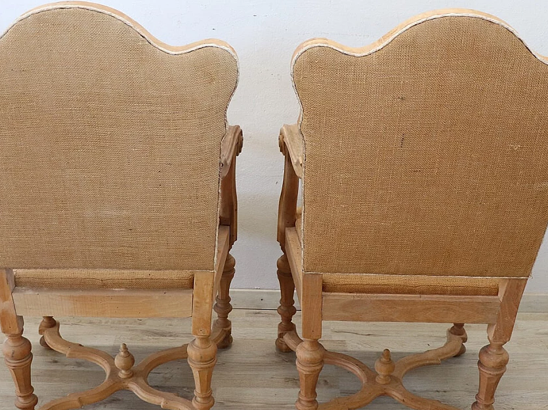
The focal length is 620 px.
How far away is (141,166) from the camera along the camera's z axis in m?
1.24

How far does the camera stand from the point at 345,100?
116 centimetres

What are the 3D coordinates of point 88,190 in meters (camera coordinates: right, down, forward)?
(-0.38, -0.03, 1.26)

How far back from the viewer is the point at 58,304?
1.42 metres

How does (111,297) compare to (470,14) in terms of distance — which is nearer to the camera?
(470,14)

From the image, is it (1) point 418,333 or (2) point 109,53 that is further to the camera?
(1) point 418,333

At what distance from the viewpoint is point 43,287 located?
1.42 metres

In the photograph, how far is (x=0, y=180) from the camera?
124 centimetres

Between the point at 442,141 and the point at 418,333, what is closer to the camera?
the point at 442,141

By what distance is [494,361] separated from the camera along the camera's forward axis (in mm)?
1488

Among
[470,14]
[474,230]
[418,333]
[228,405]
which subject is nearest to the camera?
[470,14]

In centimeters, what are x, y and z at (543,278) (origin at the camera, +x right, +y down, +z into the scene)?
(98, 27, 227)

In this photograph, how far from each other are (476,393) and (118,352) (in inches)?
43.5

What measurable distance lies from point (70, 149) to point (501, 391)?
4.66 ft

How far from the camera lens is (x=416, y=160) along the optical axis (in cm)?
122

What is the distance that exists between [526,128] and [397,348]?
107cm

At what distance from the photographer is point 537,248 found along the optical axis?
4.39 ft

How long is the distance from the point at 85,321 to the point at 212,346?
2.75 feet

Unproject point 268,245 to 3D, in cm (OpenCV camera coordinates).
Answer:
(-2, 15, 218)

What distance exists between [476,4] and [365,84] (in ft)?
3.06

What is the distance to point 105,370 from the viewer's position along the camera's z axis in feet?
5.98

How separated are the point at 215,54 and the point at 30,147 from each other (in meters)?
0.41

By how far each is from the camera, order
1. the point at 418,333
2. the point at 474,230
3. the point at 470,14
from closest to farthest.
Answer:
the point at 470,14 < the point at 474,230 < the point at 418,333
